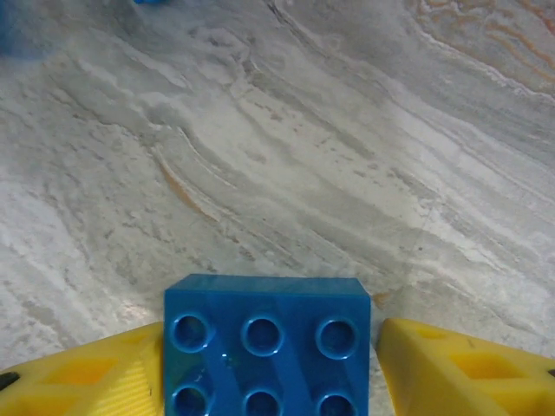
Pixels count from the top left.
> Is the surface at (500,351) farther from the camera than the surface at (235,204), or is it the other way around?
surface at (235,204)
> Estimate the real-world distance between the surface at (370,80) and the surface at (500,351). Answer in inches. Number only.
2.8
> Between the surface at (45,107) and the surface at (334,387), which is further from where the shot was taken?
surface at (45,107)
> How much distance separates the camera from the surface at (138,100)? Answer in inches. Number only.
3.8
